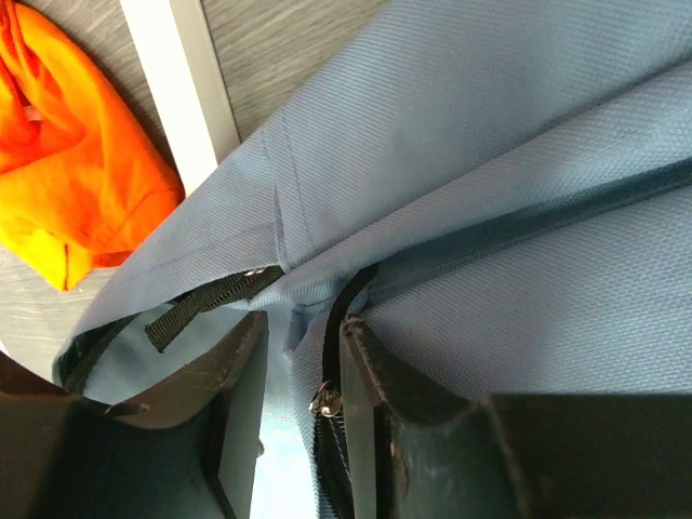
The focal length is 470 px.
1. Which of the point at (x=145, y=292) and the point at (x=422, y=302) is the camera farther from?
the point at (x=145, y=292)
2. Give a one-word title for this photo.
Zipper
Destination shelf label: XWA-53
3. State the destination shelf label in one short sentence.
The destination shelf label is XWA-53.
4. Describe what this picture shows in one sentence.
A gripper's two dark jaws reach toward a zipper on blue-grey fabric, with a bright orange and yellow cloth lying nearby on a wood-grain surface.
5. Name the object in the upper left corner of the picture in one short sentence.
It is a crumpled orange and yellow cloth.
